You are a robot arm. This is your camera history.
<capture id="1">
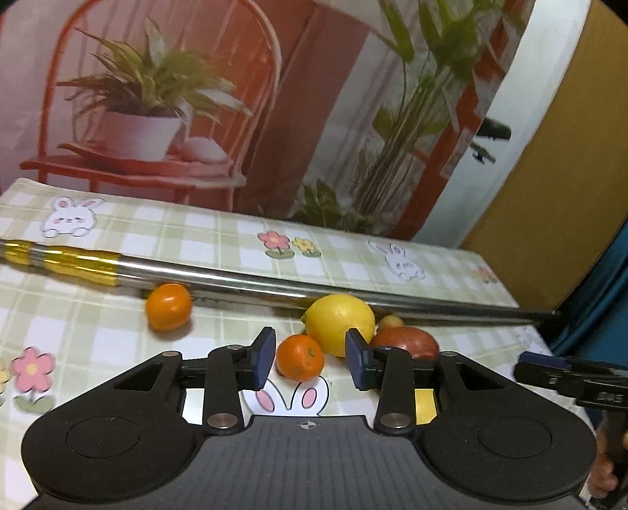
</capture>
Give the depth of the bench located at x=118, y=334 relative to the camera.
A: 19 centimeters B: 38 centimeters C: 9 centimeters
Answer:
A: 19 centimeters
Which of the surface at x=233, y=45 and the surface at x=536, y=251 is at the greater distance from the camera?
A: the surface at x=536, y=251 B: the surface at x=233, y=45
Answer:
A: the surface at x=536, y=251
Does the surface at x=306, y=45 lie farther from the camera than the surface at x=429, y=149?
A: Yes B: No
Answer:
B: No
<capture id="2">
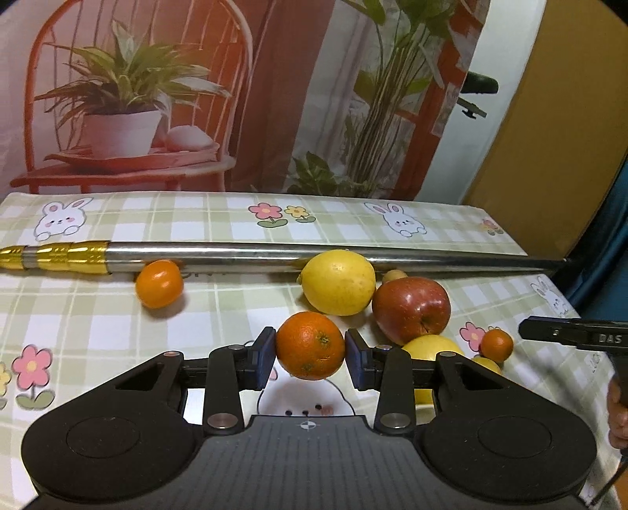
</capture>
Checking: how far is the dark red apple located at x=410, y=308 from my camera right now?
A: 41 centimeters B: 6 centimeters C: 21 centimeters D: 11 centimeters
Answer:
C: 21 centimeters
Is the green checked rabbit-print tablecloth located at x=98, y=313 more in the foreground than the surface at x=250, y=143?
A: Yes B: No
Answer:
A: Yes
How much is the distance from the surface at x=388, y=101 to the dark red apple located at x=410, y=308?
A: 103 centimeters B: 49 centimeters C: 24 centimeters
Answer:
B: 49 centimeters
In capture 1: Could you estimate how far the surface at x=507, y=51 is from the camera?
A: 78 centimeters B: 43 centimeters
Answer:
B: 43 centimeters
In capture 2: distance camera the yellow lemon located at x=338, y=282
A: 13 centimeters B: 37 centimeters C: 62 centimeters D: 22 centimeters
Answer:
D: 22 centimeters
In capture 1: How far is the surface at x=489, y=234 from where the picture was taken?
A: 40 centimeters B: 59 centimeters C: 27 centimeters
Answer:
B: 59 centimeters
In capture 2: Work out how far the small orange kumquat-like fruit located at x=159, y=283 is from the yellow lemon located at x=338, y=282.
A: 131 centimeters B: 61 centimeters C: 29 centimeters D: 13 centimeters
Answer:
D: 13 centimeters
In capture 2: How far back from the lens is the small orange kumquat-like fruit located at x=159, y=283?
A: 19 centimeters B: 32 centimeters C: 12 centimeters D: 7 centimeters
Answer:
A: 19 centimeters
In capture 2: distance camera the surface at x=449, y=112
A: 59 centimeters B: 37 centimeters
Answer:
A: 59 centimeters
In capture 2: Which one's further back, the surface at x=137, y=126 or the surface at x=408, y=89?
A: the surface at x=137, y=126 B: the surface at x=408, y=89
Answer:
B: the surface at x=408, y=89
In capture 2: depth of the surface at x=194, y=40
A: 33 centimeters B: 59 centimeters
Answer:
A: 33 centimeters
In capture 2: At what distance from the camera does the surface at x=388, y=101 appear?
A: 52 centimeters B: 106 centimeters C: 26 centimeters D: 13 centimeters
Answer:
A: 52 centimeters
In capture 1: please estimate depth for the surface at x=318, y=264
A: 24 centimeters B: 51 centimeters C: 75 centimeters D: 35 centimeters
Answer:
D: 35 centimeters
